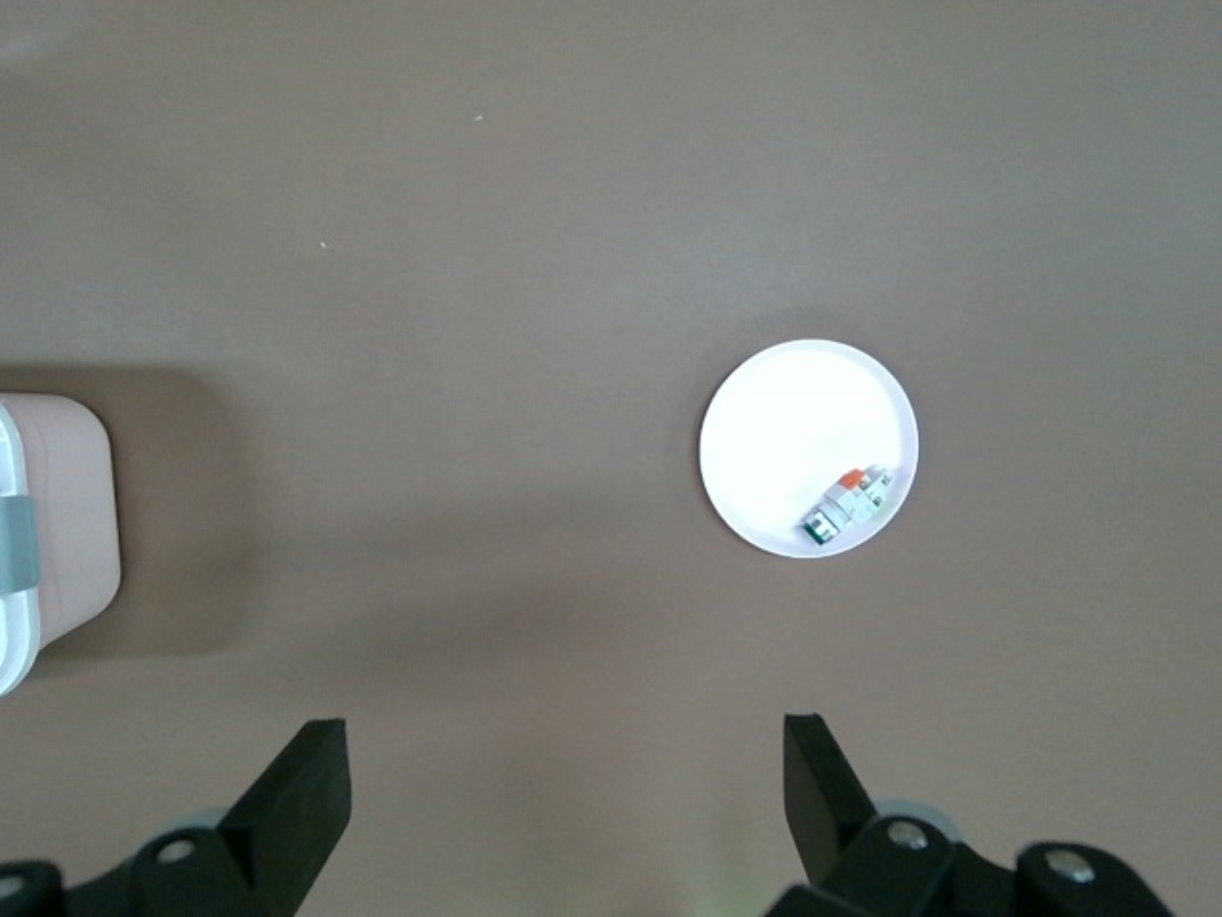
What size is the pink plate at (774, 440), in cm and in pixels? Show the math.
Real size ≈ 18.8 cm
Opposite edges: (697, 449), (919, 449)
Apparent size = 919 - 697 = 222 px
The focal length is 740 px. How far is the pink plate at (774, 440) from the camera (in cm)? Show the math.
Distance from the camera = focal length × real size / apparent size = 740 × 18.8 / 222 = 62.7 cm
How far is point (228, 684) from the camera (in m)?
0.663
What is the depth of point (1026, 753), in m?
0.668
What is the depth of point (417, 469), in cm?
64.0
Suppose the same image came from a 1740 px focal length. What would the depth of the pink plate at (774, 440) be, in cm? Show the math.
Distance from the camera = focal length × real size / apparent size = 1740 × 18.8 / 222 = 147.4 cm
